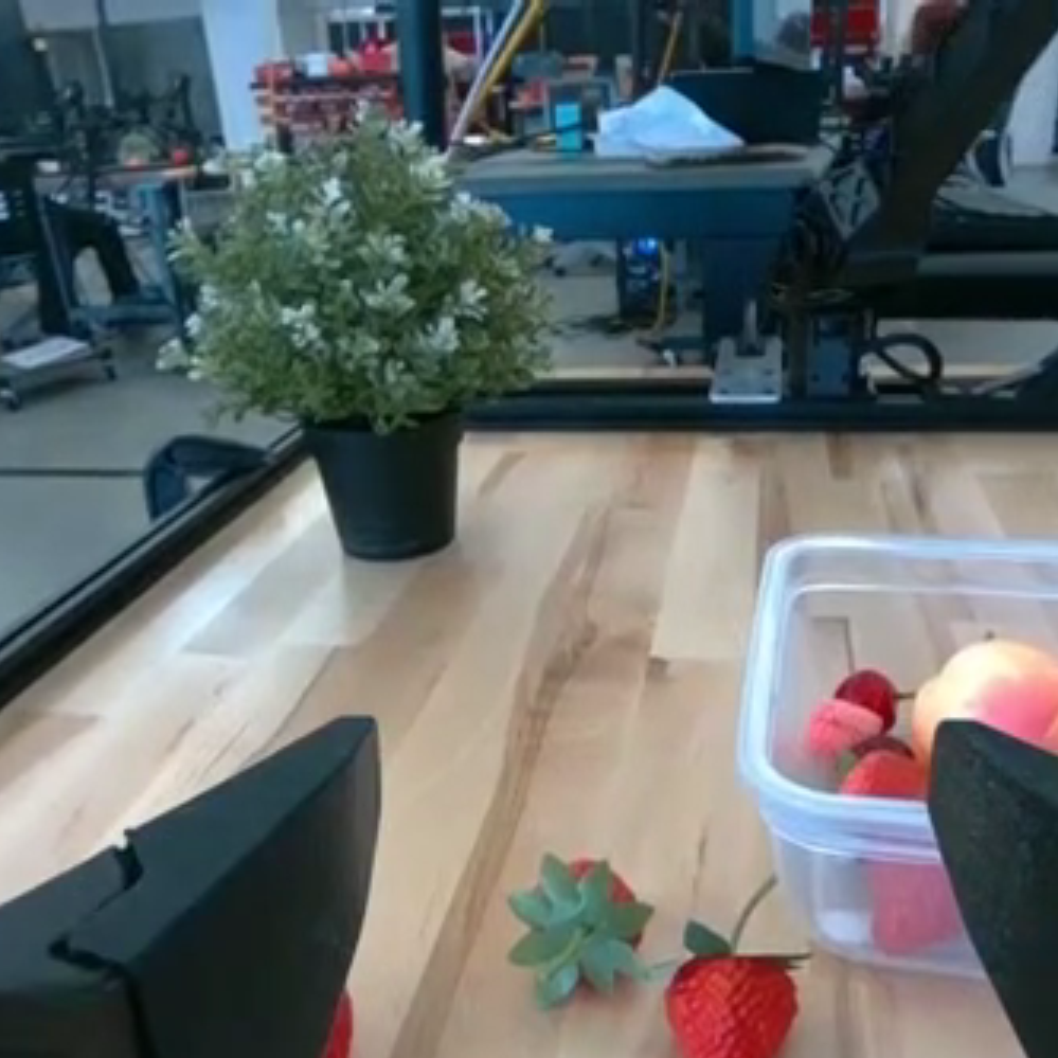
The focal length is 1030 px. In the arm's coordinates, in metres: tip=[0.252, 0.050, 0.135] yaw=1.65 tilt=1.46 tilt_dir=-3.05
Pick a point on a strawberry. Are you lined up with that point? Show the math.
Strawberry: pixel (579, 910)
Going straight down, the gripper lands: below the image
Gap right in the image ≈ -0.015 m
Gap up in the image ≈ 0.137 m
Image right, in the arm's axes = (cos(yaw), sin(yaw)) = (cos(1.65), sin(1.65)) = (-0.079, 0.997)
Image up, in the arm's axes = (-sin(yaw), cos(yaw)) = (-0.997, -0.079)
Move = gap right * image right + gap up * image up = -0.015 * (-0.079, 0.997) + 0.137 * (-0.997, -0.079) = (-0.135, -0.026) m
Target = tip + move = (0.252, 0.050) + (-0.135, -0.026) = (0.117, 0.024) m
Distance to move = sqrt((-0.135)^2 + (-0.026)^2) = 0.137 m
Lined up (within 0.02 m)? 0.137 >= 0.02, so no
